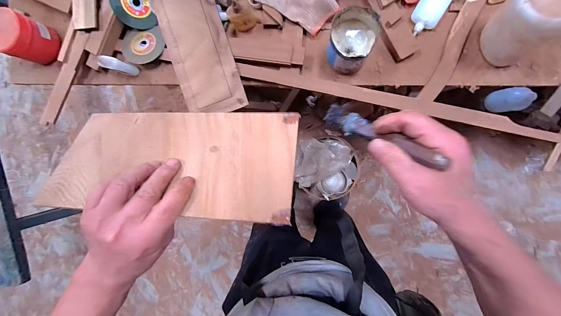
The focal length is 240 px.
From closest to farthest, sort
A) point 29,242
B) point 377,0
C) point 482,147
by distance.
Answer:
point 377,0 < point 482,147 < point 29,242

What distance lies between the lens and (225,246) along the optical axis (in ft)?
4.44

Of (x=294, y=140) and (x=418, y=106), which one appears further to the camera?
(x=418, y=106)

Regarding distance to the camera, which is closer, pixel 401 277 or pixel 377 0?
pixel 377 0

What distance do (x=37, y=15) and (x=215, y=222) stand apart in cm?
102.6

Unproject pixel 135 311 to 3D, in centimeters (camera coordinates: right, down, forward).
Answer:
(-85.6, 90.3, 142.4)

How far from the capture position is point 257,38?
1.741 feet

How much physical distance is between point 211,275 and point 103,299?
1.24m

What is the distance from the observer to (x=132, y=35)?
56.1cm

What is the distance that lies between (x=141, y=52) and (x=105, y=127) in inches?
12.47

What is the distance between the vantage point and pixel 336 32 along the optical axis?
0.46 metres

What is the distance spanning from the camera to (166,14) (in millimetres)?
526

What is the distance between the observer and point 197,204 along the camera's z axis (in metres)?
0.26

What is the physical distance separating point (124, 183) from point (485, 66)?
2.110 feet

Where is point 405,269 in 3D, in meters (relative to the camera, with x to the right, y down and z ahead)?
(0.631, 0.564, 1.224)

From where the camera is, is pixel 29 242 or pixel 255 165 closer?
pixel 255 165

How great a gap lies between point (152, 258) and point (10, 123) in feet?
6.29

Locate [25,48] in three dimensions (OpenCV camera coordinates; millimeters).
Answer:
(-563, -242, 534)

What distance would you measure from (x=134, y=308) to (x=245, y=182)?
5.410 feet

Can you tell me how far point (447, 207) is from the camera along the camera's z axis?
0.22 m

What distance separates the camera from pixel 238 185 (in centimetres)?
26.1

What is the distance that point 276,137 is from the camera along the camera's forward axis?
0.951 feet

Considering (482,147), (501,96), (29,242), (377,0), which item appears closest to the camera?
(377,0)
